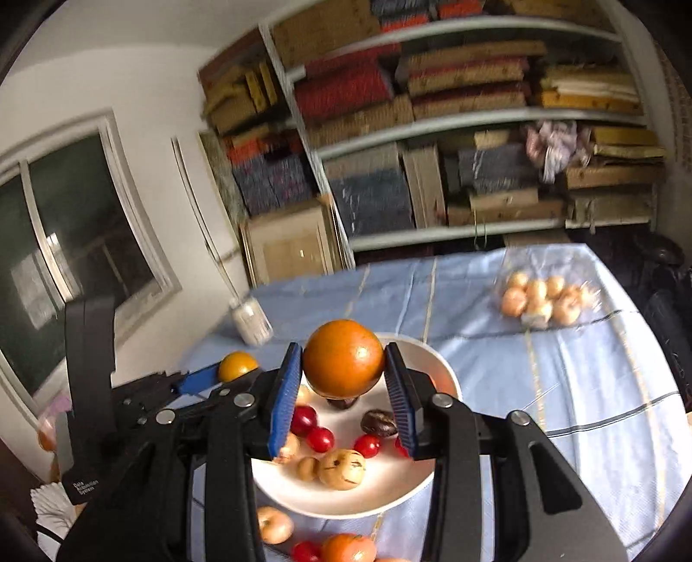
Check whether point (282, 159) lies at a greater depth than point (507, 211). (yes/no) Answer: yes
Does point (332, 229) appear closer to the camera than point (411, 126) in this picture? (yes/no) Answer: no
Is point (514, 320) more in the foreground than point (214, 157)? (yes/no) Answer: yes
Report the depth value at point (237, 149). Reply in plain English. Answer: That's 1.46 m.
